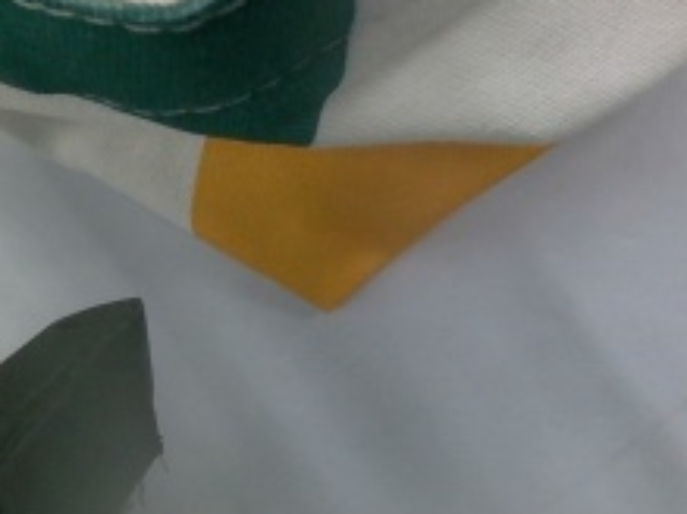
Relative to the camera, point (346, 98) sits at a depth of 9.7 cm.
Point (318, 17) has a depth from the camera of 7.4 cm.
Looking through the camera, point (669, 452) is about 15.8 cm away.
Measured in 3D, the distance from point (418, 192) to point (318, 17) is 7.3 cm.
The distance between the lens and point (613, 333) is 15.8 cm.
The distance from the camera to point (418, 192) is 14.3 cm.
